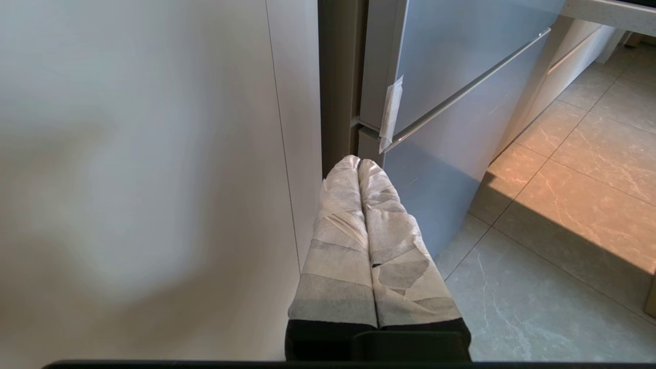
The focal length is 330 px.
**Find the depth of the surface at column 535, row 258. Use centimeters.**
About 121.7cm

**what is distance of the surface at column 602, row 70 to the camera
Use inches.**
About 82.0in

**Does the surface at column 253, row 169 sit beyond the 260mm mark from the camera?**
Yes

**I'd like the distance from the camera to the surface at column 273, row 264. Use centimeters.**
About 54.2cm

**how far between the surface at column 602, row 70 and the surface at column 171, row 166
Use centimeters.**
About 269.4cm

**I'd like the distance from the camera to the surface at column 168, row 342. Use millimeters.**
About 443mm

